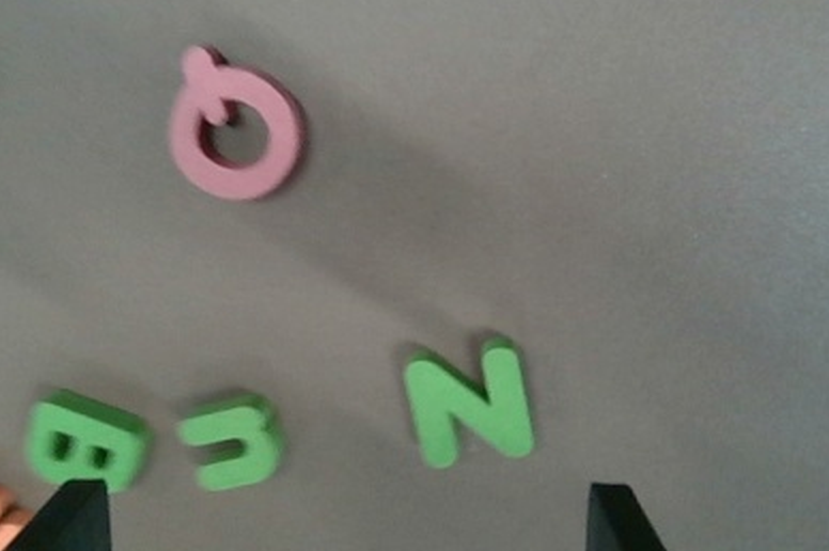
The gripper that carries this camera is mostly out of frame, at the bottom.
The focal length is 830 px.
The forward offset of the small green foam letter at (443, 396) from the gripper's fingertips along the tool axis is 5.6 centimeters.
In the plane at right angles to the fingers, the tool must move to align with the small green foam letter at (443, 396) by 2.2 centimeters right and 1.0 centimeters up.
